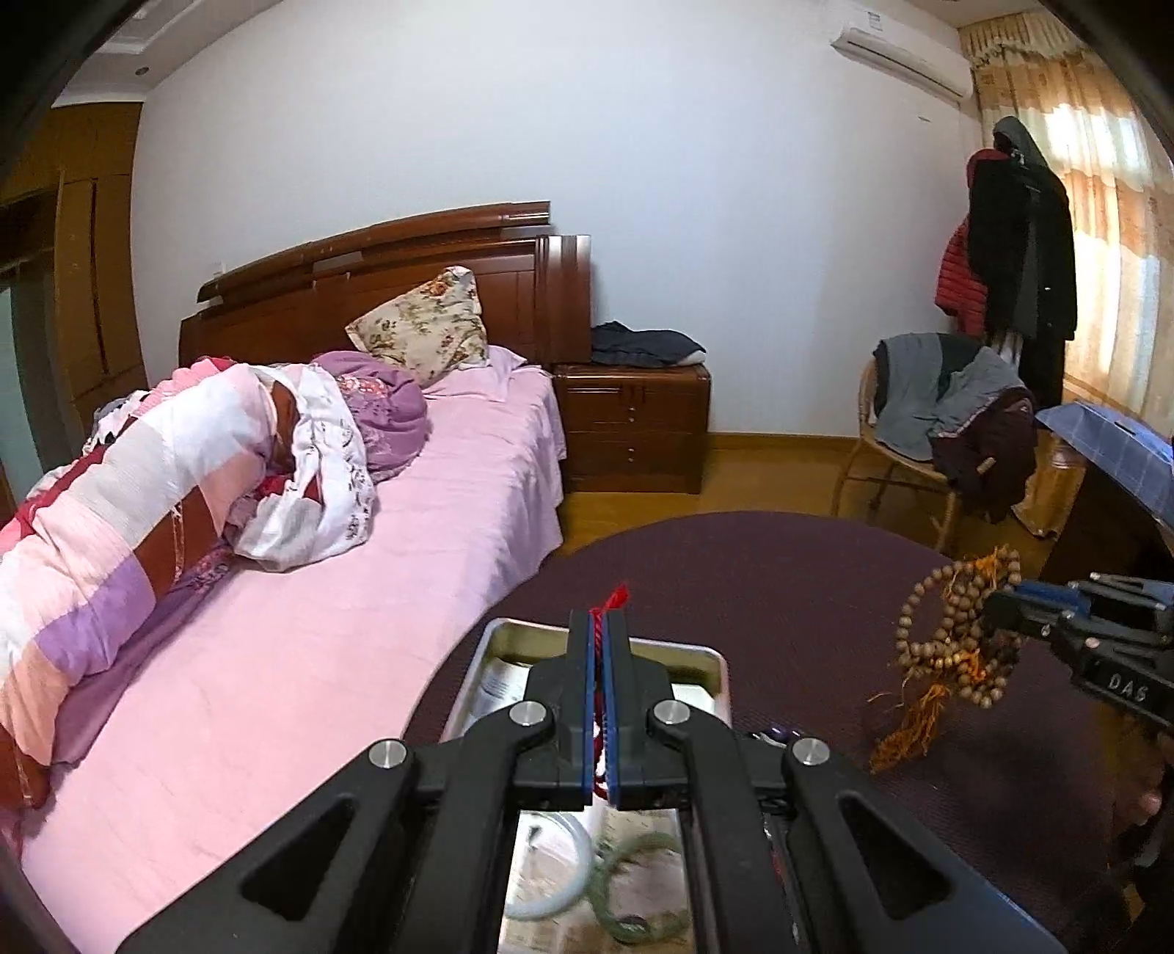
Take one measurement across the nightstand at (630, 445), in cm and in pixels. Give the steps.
True size ≈ 45.5 cm
Edges: (630, 492), (631, 368)
Size in pixels = √((631 - 630)² + (492 - 368)²) = 124 px
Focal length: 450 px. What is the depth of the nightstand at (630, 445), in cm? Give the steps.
Depth = focal length × true size / size in pixels = 450 × 45.5 / 124 = 165.1 cm
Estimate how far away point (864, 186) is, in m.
1.353
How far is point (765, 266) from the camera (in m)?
1.613
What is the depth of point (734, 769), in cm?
6.1
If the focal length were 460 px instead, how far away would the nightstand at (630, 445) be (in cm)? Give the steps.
Depth = focal length × true size / size in pixels = 460 × 45.5 / 124 = 168.8 cm
